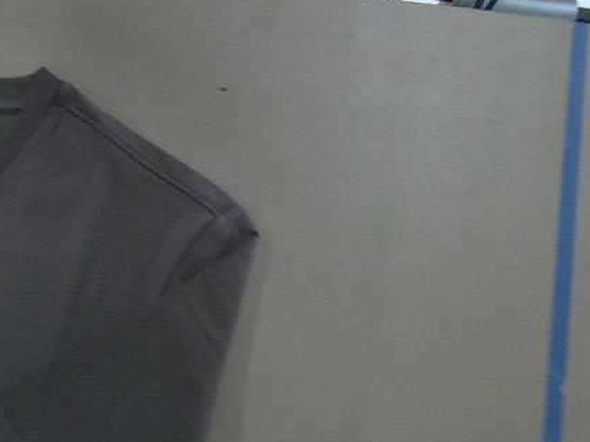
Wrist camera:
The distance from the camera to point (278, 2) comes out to 418 mm.
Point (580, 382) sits 370 mm from the camera.
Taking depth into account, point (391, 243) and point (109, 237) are 166 mm apart.
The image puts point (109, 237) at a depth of 375 mm.
